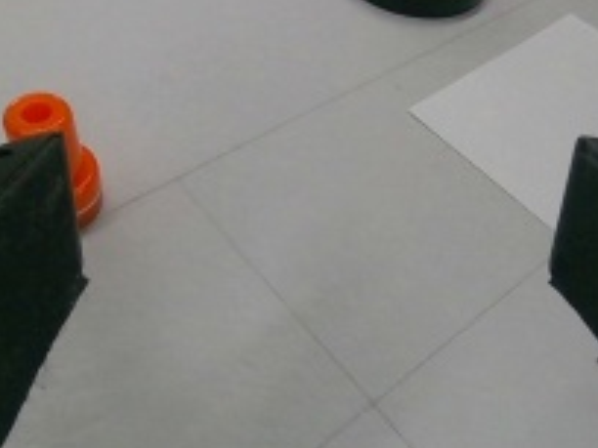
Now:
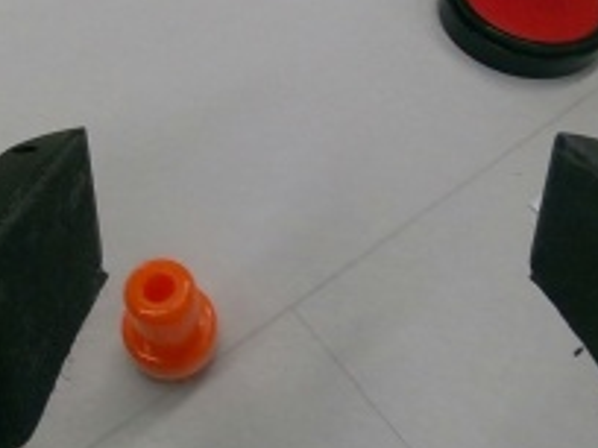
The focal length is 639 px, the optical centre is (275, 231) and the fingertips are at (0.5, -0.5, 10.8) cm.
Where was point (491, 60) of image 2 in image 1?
[381, 1]
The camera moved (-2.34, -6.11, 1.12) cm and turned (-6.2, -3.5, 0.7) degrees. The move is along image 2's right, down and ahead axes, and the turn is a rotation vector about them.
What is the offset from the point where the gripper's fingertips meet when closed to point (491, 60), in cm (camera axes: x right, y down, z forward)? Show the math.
In image 1: (381, 1)
Lens distortion: small
Without the rotation = (381, 1) rotated by (6.2, 3.5, -0.7) degrees = (424, -86)
Shift in y = -86 − 60 = -146 px
Pixels from centre = -86 − 231 = -317 px
Depth = (focal length × move down − pixels from centre × move ahead) ÷ shift = (639 × (-6.11) − (-317) × 1.12) ÷ (-146) = (-3904.29 − (-355.04)) ÷ (-146) = -3549.25 ÷ (-146) = 24.3 cm
Right of the camera = (x − centre x) × depth ÷ focal length = (491 − 275) × 24.3 ÷ 639 = 8.2 cm
Down from the camera = (y − centre y) × depth ÷ focal length = (60 − 231) × 24.3 ÷ 639 = -6.5 cm
Offset = (right, down, depth) − fingertips = (8.2, -6.5, 24.3) − (0.5, -0.5, 10.8) = (7.7, -6.0, 13.5) cm
Between the fingers? no
